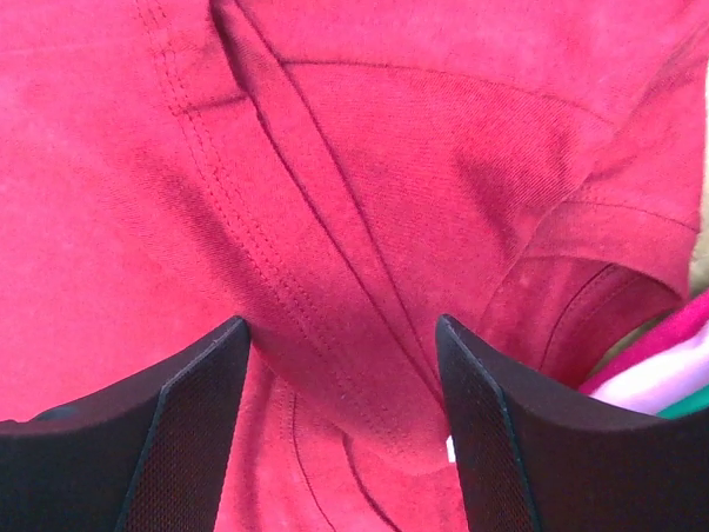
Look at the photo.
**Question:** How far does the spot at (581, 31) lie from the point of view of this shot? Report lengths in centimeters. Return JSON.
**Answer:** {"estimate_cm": 12}

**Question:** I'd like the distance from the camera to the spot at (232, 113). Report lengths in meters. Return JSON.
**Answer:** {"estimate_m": 0.14}

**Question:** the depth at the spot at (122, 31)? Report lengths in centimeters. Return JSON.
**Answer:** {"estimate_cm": 14}

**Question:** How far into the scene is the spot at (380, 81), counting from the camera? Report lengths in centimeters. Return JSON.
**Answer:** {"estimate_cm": 14}

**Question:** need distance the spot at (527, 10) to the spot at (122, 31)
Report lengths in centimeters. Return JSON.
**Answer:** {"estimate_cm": 12}

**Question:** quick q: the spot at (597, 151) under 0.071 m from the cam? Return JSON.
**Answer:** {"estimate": false}

